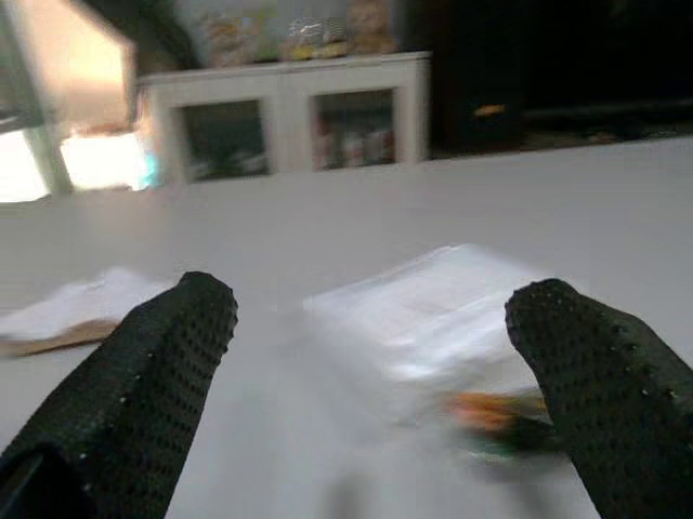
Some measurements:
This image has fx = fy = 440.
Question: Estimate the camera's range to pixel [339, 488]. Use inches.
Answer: Looking through the camera, pixel [339, 488] is about 7.1 in away.

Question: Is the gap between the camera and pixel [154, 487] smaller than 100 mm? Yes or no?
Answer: yes

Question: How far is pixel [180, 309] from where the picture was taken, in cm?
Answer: The range from the camera to pixel [180, 309] is 7.8 cm.

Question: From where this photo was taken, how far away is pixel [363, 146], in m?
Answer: Along the camera's viewing axis, pixel [363, 146] is 1.141 m out.

